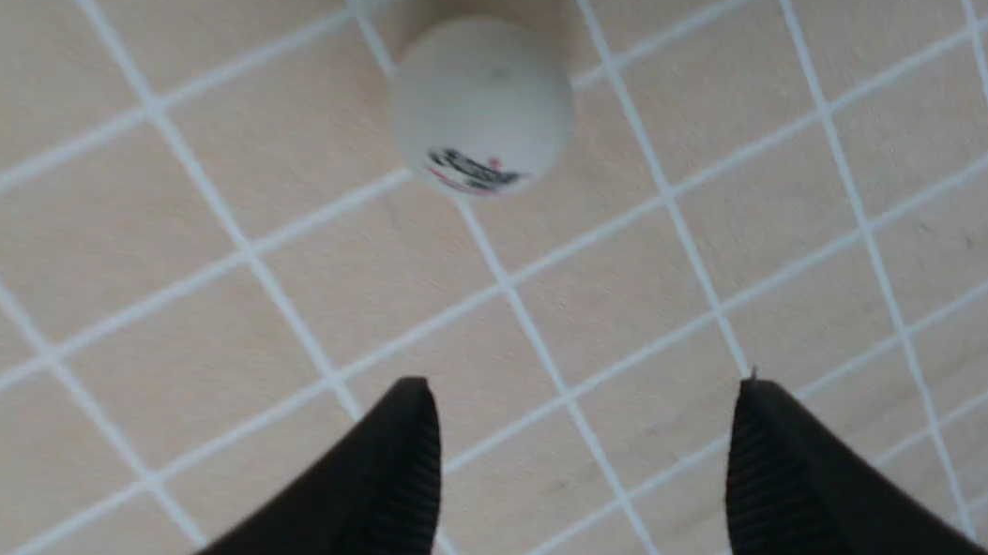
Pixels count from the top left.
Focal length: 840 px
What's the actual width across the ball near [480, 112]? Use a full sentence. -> Width-wise, the ball near [480, 112] comes in at 0.038m.
